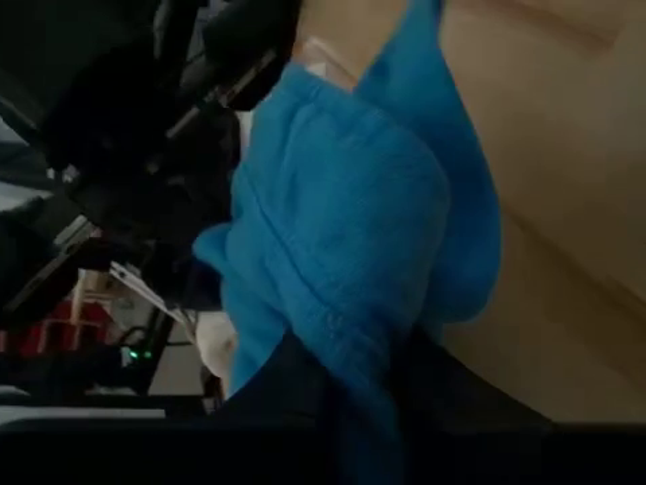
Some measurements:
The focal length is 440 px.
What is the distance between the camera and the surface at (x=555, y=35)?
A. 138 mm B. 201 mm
B

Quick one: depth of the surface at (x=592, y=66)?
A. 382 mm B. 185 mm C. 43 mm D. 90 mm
B

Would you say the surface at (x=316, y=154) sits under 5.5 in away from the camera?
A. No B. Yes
B

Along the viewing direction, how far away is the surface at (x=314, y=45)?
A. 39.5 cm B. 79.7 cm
A

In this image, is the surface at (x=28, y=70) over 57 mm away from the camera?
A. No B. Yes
B

